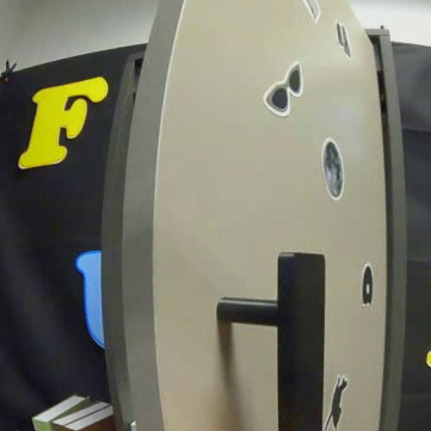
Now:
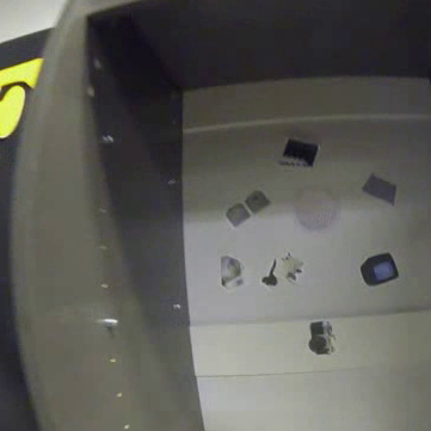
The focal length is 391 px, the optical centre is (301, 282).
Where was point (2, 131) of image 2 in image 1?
[71, 134]
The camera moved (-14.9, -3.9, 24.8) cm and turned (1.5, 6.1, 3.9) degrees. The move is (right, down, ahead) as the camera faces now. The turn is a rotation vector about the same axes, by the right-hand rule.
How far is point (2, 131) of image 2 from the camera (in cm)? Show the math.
Match in image 1: (71, 134)
Lens distortion: too large to triangulate
Estimated depth ~ 59.9 cm
